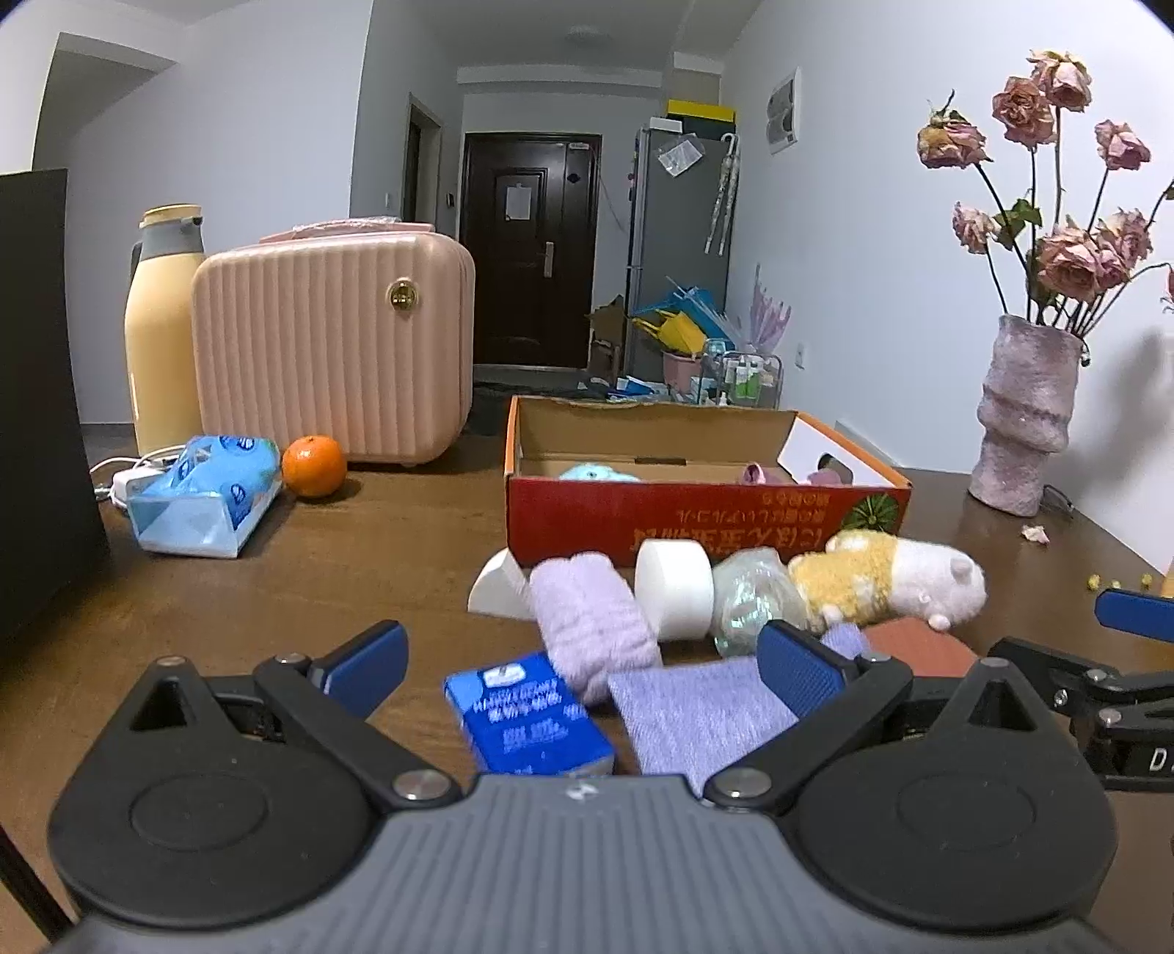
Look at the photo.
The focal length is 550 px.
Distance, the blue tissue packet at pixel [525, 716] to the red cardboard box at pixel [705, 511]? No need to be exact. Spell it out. Twenty-one centimetres
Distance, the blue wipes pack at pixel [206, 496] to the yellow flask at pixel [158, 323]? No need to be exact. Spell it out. Thirty-one centimetres
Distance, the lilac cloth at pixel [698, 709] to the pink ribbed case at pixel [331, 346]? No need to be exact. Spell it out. Forty-six centimetres
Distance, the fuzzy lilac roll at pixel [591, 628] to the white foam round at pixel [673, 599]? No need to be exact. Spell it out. Five centimetres
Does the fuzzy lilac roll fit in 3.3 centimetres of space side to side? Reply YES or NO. NO
